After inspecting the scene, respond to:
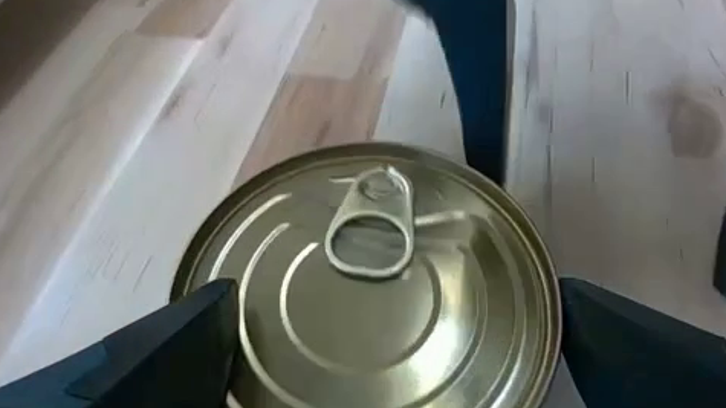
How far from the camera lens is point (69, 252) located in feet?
0.525

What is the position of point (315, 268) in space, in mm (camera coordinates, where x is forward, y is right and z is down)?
(114, -11, 15)

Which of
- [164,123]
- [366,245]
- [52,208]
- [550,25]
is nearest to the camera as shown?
[366,245]

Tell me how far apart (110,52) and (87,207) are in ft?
0.294

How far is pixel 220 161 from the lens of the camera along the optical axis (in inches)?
7.08

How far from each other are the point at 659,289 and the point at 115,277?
16.2 centimetres

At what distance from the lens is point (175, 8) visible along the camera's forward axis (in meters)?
0.242

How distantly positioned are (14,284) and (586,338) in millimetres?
165

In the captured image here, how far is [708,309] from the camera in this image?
0.135 m

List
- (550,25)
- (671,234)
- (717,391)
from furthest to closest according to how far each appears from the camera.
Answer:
(550,25)
(671,234)
(717,391)

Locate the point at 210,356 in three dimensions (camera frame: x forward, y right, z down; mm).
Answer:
(89, -28, 28)

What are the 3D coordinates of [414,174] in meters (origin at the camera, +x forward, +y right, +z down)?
(0.126, 0.013, -0.007)

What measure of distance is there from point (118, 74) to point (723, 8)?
261mm

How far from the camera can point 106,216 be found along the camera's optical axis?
0.552 feet

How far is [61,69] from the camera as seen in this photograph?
0.219 m

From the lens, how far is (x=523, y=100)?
18.8 centimetres

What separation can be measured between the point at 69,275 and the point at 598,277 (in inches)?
6.37

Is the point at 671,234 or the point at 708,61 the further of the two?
the point at 708,61

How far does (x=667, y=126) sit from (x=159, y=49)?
0.209m

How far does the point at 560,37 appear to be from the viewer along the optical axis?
208 millimetres

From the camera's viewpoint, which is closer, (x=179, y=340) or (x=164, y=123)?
(x=179, y=340)

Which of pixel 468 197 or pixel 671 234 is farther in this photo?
pixel 671 234

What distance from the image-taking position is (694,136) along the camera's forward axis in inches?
6.76
